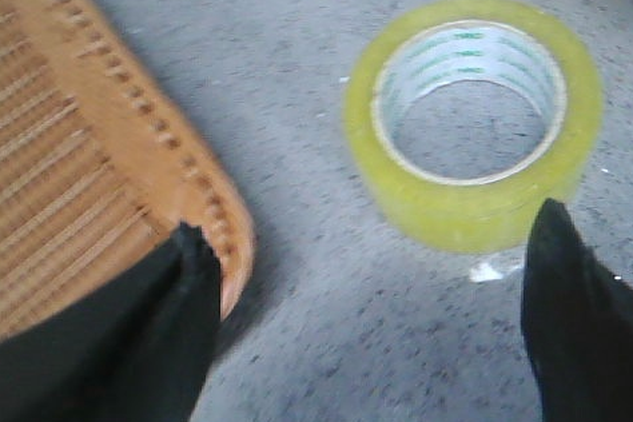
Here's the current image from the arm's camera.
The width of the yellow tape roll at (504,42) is 10.7cm.
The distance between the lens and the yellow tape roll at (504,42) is 30.2cm.
